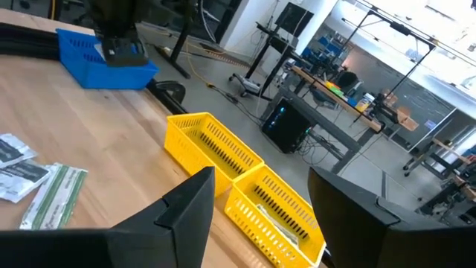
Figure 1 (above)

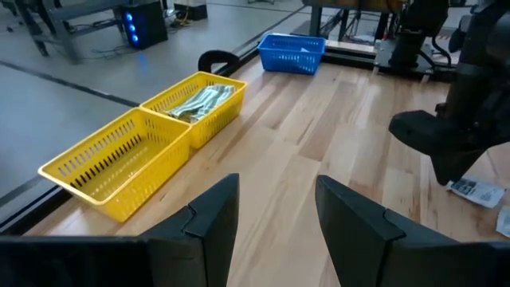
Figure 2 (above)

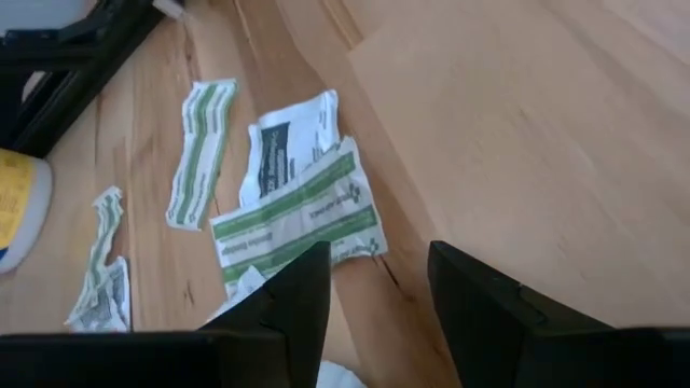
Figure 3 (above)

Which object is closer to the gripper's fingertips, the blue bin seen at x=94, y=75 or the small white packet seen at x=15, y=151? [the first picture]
small white packet
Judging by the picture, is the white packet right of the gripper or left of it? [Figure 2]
right
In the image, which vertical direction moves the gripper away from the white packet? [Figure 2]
up
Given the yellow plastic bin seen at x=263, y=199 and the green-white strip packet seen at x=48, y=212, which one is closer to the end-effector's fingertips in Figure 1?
green-white strip packet
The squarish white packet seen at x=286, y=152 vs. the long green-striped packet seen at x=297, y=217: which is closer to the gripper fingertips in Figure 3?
long green-striped packet
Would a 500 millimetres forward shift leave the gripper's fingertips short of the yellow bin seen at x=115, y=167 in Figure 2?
Nope
